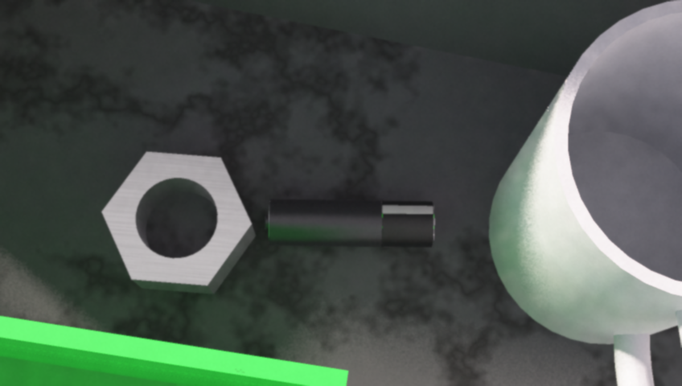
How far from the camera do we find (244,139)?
0.376m

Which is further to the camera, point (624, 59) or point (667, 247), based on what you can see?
point (667, 247)

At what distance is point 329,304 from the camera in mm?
365

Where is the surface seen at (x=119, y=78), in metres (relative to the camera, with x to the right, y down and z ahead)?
(-0.071, -0.037, 0.379)

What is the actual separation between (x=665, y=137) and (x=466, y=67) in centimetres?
6.7

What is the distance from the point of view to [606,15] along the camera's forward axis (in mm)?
328

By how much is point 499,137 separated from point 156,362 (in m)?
0.168

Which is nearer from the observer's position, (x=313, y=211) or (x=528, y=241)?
(x=528, y=241)

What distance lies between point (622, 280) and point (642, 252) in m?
0.104

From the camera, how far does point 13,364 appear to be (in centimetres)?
35.7

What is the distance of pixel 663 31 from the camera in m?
0.283

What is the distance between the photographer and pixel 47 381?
35.6cm

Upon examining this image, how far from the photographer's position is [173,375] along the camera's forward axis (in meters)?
0.301

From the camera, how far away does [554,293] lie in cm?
32.0

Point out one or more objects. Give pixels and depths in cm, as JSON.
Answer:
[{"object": "nut", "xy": [158, 186], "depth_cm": 35.6}]

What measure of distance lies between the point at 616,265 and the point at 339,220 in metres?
0.114

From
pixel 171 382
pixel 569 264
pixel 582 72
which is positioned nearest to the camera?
pixel 582 72

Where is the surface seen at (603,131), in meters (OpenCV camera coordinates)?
(0.083, -0.019, 0.373)
